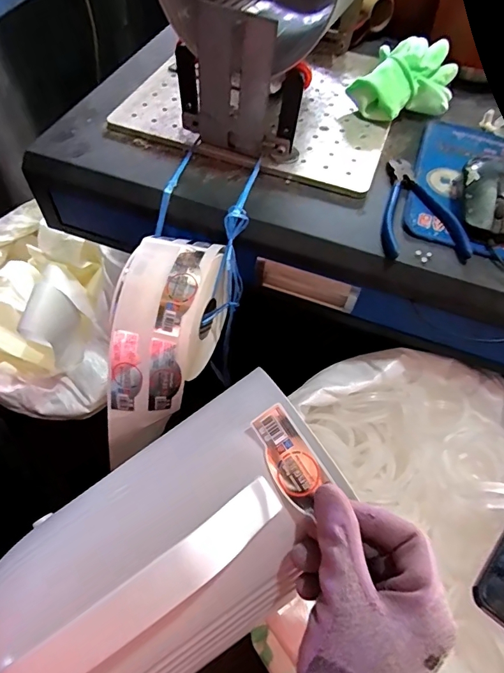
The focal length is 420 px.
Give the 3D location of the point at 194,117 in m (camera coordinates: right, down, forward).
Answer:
(-0.060, -0.226, 0.438)

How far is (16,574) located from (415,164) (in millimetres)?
518

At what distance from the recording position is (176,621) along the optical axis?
0.878 ft

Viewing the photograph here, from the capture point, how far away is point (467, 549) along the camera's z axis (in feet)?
1.321

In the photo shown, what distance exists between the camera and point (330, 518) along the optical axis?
24.7 centimetres

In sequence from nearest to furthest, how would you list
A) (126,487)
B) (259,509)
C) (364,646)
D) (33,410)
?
(364,646) → (259,509) → (126,487) → (33,410)

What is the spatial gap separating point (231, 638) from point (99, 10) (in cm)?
141.6

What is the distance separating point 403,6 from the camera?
61.3 cm

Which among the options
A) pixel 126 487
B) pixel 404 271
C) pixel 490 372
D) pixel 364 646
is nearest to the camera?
pixel 364 646

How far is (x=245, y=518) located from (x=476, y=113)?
0.552m

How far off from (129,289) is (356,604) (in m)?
0.289

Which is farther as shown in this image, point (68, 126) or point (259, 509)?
point (68, 126)

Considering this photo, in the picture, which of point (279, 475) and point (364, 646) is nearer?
point (364, 646)

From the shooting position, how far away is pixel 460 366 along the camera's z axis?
0.452 metres

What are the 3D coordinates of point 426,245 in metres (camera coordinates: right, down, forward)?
(0.164, -0.085, 0.397)

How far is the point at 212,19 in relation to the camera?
34.4 cm

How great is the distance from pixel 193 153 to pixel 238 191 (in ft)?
0.239

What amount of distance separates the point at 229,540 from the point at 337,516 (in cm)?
6.4

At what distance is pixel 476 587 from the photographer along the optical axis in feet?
1.222

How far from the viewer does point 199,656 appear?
0.936 ft

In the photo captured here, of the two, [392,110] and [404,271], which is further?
[392,110]

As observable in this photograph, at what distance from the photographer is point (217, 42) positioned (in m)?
0.361

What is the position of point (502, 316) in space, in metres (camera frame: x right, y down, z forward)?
(0.229, -0.018, 0.386)
